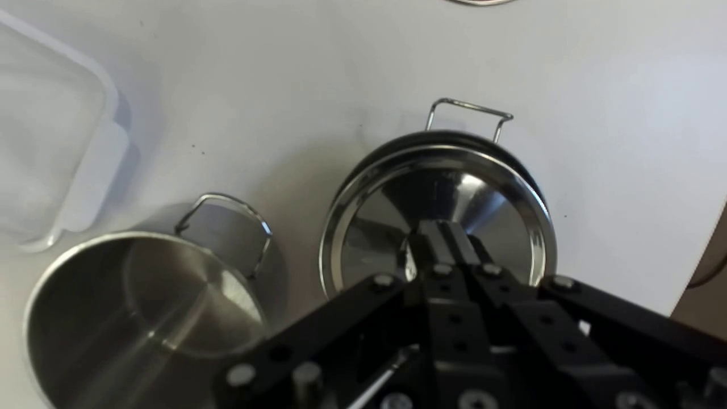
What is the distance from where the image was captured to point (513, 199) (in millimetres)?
179

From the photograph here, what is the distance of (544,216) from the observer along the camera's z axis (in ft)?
0.587

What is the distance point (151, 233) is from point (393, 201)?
96mm

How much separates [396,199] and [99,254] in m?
0.133

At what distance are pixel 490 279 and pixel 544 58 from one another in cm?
13.4

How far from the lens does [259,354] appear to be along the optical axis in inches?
3.61

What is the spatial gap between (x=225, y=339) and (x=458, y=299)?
0.164 metres

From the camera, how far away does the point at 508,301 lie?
111 millimetres

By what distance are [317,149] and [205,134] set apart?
0.057 metres

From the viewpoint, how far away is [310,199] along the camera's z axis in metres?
0.218

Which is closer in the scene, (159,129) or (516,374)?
(516,374)

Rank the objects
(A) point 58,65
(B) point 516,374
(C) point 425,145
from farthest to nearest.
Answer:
(A) point 58,65, (C) point 425,145, (B) point 516,374

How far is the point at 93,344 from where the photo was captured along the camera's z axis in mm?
194

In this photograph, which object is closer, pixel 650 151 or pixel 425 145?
pixel 425 145

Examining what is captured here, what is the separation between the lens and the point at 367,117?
0.691ft

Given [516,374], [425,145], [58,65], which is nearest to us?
[516,374]

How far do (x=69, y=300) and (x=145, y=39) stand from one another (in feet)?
0.412

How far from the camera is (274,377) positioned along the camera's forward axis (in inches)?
3.34

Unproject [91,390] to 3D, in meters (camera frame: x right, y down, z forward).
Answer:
(-0.122, 0.082, 0.186)

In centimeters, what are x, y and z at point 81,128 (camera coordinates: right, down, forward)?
(-14.0, -3.9, 20.6)

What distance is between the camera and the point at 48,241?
0.671 feet

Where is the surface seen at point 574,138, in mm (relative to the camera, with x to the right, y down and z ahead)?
(107, -35, 213)
